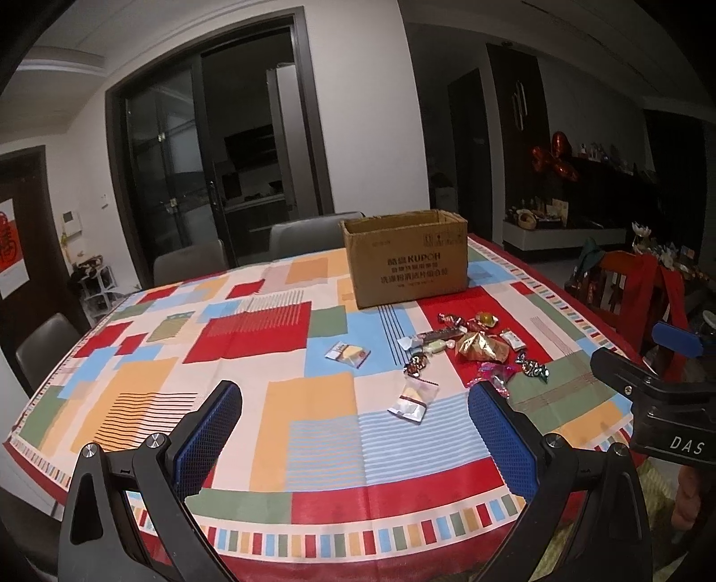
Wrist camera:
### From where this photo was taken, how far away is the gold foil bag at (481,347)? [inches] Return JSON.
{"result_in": 13.5}

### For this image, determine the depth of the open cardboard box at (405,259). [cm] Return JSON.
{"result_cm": 50.0}

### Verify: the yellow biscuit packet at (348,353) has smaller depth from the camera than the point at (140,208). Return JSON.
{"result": true}

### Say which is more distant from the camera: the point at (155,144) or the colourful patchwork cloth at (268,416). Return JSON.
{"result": "point at (155,144)"}

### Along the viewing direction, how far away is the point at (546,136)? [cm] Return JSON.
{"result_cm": 193.5}

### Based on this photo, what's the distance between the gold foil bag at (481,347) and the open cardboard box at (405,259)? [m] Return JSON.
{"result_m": 0.225}

